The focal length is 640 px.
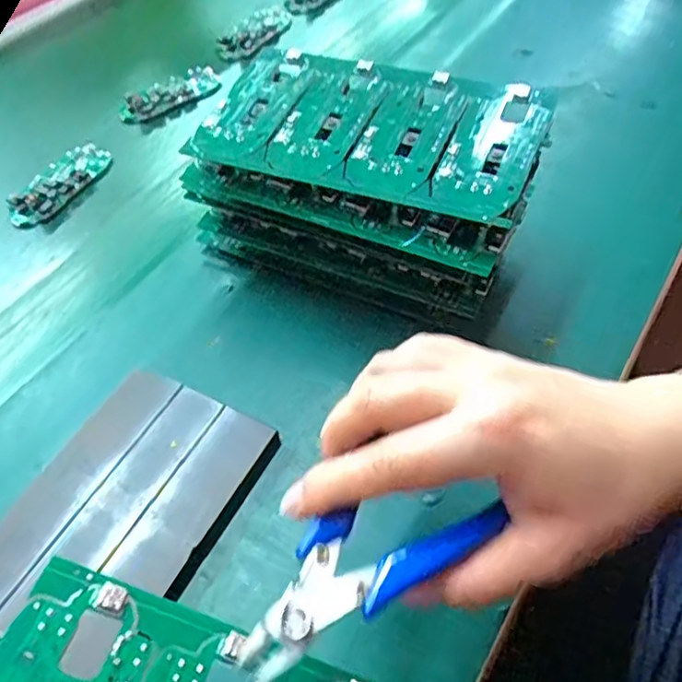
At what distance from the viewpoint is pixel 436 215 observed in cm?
32.7

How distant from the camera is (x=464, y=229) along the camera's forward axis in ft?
1.07

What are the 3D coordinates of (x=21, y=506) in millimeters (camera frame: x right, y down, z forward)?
(-165, 86, 332)

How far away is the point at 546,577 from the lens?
0.722ft

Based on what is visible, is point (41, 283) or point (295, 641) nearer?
point (295, 641)

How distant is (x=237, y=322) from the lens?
40.8cm

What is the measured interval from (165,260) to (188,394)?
0.401ft

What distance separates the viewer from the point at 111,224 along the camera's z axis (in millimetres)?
488

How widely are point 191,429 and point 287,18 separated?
0.48m

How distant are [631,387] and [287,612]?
161 mm

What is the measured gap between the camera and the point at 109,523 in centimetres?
32.0

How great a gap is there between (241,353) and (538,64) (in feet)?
1.33

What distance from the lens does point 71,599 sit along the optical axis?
22.5 centimetres

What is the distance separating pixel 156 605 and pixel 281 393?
164mm

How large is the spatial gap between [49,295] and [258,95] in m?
0.20

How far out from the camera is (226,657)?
9.04 inches

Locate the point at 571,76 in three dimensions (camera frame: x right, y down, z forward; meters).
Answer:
(0.207, -0.237, 0.575)

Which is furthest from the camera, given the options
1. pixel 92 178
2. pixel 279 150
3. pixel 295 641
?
pixel 92 178

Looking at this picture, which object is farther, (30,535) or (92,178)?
(92,178)

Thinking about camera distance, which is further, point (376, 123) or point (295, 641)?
point (376, 123)

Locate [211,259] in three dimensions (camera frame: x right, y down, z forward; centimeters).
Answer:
(-8.8, -5.5, 43.5)

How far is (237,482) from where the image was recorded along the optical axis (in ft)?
1.08

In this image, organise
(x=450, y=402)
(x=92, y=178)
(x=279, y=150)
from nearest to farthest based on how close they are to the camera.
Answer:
(x=450, y=402)
(x=279, y=150)
(x=92, y=178)
